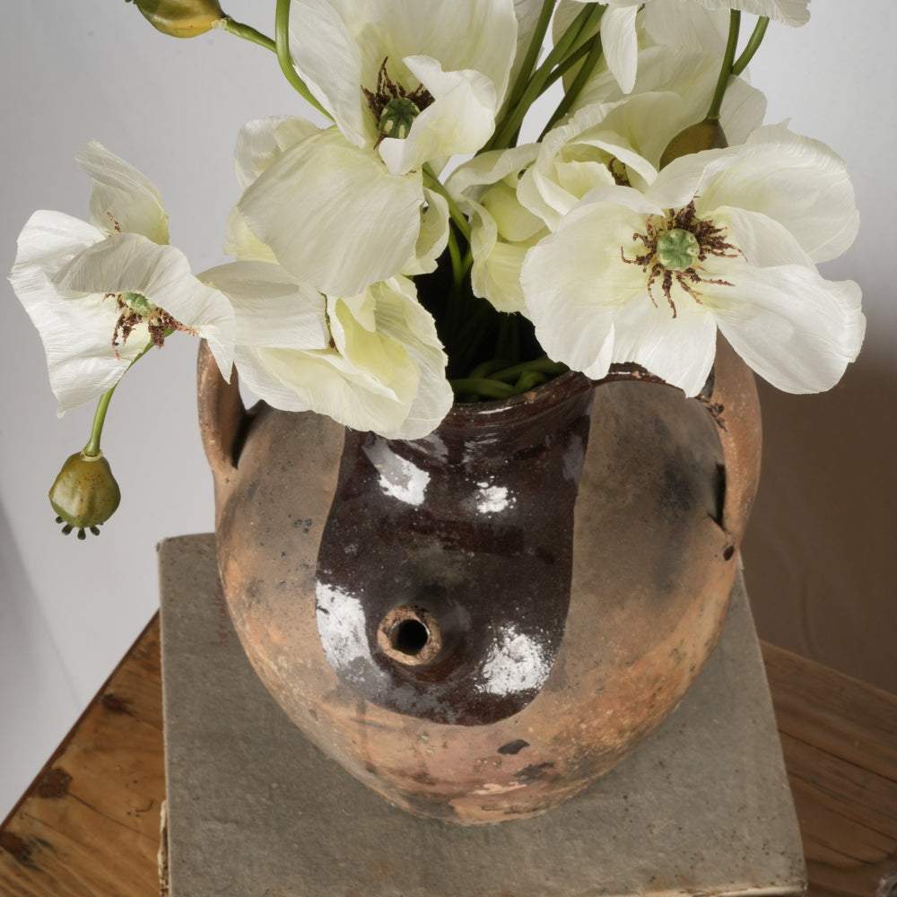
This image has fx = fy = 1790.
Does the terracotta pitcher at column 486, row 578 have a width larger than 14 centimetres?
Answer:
yep
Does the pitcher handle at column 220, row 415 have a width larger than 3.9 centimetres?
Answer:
nope
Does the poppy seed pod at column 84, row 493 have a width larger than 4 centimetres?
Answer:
nope
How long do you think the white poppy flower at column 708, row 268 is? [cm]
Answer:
11.8 centimetres
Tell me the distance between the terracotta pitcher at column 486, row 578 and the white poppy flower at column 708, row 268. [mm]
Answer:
236 millimetres
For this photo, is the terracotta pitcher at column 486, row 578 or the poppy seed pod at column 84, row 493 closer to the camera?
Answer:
the poppy seed pod
